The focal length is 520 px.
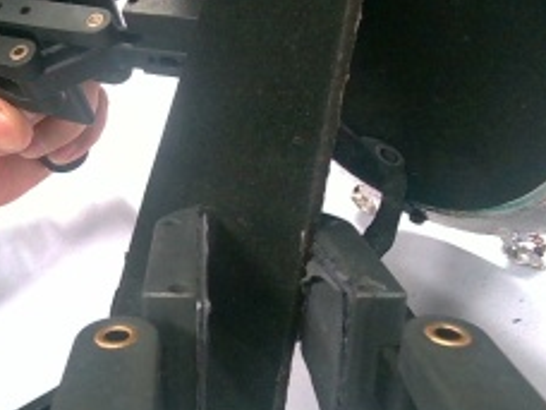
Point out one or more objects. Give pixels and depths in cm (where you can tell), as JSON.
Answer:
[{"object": "disc", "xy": [492, 65]}, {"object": "small metal fitting", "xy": [523, 248], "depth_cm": 17.2}]

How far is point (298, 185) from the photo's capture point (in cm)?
8.7

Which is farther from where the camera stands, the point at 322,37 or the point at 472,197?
the point at 472,197

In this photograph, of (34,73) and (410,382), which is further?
(34,73)

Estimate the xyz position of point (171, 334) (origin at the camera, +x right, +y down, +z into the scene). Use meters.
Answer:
(-0.014, 0.018, 0.069)

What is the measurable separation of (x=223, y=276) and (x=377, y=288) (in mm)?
34

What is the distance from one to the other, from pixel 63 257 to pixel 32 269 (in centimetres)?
2.1

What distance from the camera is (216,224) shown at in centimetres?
9.8

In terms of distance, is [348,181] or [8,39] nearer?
[8,39]

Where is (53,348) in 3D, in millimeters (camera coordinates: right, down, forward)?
(-98, 65, 222)

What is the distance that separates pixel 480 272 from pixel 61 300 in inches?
7.18

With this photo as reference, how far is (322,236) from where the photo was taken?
0.089m

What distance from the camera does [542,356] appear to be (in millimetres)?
149

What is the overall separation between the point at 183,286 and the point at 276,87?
4.0 cm

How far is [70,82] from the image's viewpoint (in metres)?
0.149

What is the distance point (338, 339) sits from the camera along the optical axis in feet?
0.243

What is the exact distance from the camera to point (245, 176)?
0.094 meters

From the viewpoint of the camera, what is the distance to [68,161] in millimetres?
240
